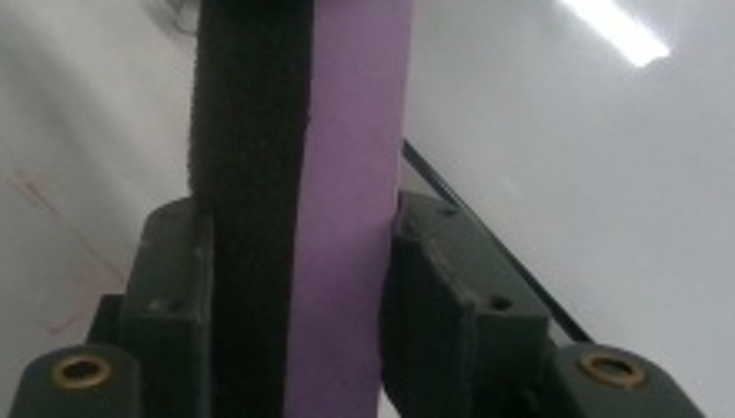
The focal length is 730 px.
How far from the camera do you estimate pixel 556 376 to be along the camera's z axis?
7.4cm

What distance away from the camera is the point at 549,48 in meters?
0.204

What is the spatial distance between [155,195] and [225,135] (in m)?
0.107

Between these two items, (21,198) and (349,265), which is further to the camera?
(21,198)

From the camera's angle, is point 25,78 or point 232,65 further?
point 25,78

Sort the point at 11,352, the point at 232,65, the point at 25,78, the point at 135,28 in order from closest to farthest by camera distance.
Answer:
the point at 232,65 < the point at 11,352 < the point at 25,78 < the point at 135,28

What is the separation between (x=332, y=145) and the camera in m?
0.093

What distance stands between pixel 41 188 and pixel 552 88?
0.136 meters

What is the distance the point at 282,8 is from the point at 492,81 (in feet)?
0.409

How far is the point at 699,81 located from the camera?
0.640ft

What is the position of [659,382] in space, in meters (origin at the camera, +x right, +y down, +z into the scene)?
(0.027, 0.016, 0.075)

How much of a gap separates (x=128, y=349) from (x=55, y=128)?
0.459 ft

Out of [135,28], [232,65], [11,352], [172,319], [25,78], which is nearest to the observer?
[172,319]

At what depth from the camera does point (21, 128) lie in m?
0.185

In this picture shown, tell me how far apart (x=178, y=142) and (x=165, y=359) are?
0.146m

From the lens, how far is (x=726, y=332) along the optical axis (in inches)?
7.35

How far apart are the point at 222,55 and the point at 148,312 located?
0.120ft

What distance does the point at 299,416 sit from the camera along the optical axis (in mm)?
96

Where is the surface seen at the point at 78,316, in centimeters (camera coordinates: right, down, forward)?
(-6.8, 2.5, 16.1)

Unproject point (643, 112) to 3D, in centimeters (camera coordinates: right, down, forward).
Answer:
(6.7, -2.4, 19.7)

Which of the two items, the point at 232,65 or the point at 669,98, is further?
the point at 669,98

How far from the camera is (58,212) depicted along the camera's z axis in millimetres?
175

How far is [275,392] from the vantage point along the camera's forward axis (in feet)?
0.312
